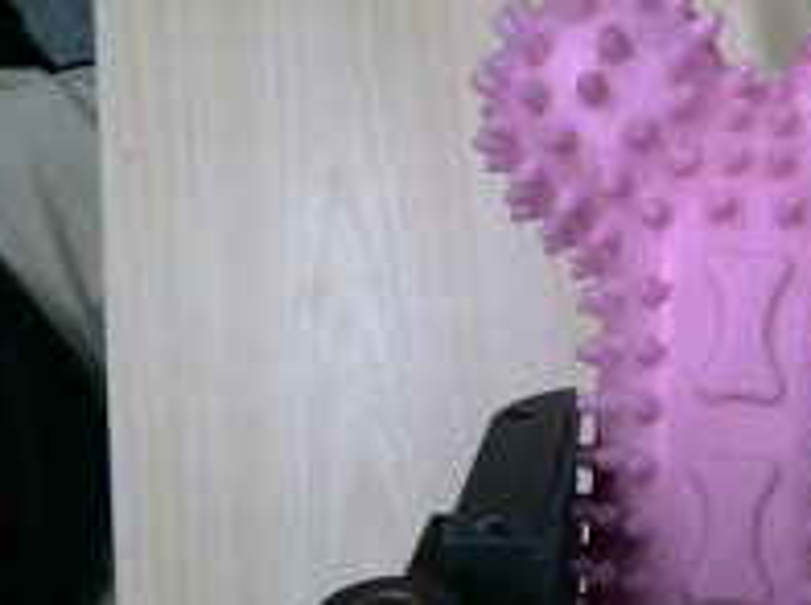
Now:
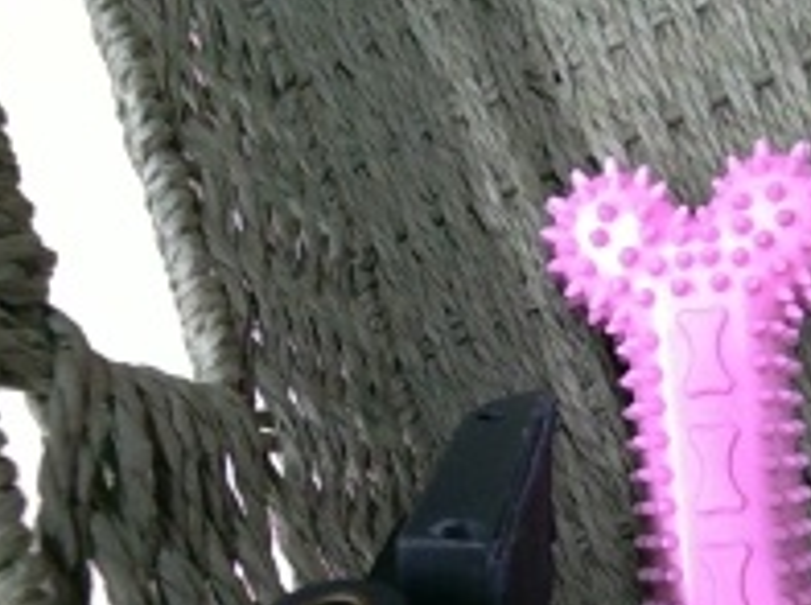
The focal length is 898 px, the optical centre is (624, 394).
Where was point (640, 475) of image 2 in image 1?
moved
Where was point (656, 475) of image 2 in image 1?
moved
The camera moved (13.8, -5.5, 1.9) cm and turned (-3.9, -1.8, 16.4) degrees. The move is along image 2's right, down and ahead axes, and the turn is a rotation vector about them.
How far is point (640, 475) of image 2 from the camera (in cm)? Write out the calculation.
In image 1: it moved, so can't triangulate
Estimated depth ≈ 16.3 cm
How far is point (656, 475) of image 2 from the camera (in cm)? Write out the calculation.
In image 1: it moved, so can't triangulate
Estimated depth ≈ 16.0 cm
